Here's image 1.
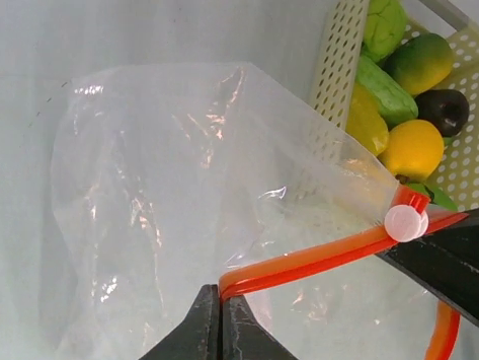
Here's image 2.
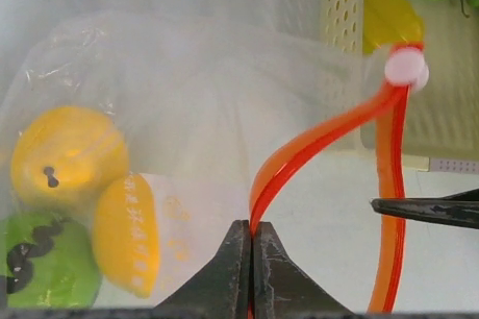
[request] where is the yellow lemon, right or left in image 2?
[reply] left
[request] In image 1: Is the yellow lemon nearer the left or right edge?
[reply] right
